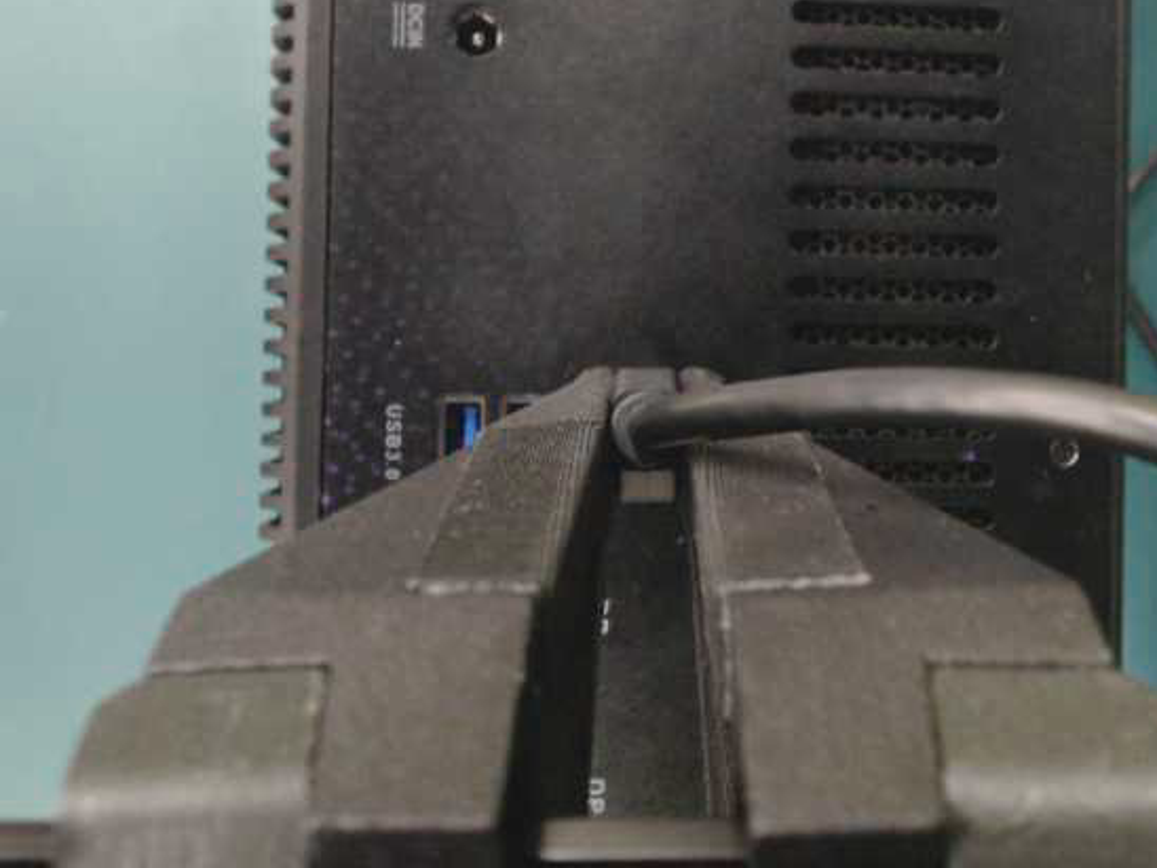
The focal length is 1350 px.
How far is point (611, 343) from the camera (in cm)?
19.4
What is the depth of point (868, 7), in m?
0.199
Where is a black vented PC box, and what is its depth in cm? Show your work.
Pixel: (744, 117)
Endpoints: (273, 195), (1122, 195)
Size in the image = 1122 − 273 = 849 px
Actual size ≈ 12.5 cm
Depth = focal length × actual size / size in the image = 1350 × 12.5 / 849 = 19.9 cm
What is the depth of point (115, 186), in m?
0.416
